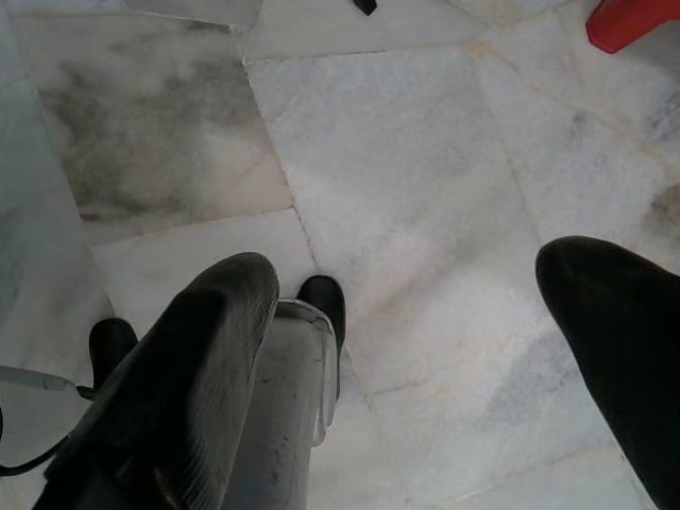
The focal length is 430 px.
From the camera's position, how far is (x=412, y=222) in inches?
24.54

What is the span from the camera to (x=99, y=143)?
0.622 m

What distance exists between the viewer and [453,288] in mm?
624

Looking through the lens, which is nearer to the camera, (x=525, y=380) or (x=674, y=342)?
(x=674, y=342)

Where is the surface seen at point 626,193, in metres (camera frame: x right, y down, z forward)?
(0.431, -0.086, 0.635)

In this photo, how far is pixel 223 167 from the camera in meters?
0.621

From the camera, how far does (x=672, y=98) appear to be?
2.068 feet

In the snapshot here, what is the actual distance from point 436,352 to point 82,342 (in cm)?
51.4

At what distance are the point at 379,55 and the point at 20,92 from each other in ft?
1.724

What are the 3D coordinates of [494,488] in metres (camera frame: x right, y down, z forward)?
(0.234, 0.354, 0.636)

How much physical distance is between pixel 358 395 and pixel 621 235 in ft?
1.514

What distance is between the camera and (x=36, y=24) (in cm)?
62.1

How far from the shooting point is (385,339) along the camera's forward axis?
624 mm

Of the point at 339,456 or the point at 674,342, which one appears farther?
the point at 339,456

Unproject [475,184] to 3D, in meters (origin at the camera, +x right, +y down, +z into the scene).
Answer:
(0.201, -0.098, 0.625)

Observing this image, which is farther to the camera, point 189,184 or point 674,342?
point 189,184

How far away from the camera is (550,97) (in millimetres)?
626

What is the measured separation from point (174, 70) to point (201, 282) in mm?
639

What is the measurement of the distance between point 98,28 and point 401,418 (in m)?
0.722

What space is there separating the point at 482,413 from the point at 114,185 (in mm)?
633

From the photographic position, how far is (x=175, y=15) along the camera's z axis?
621 mm
